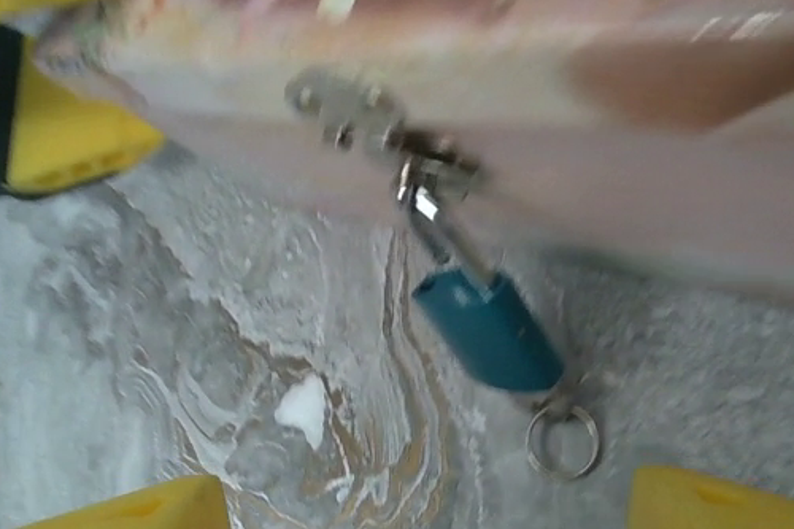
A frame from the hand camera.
If you compare how far the teal-headed key and the silver hasp are from the gripper's fingertips, which one is closer? -> the teal-headed key
Pick the one farther from the gripper's fingertips: the small white chip or the tiny metallic padlock? -> the small white chip
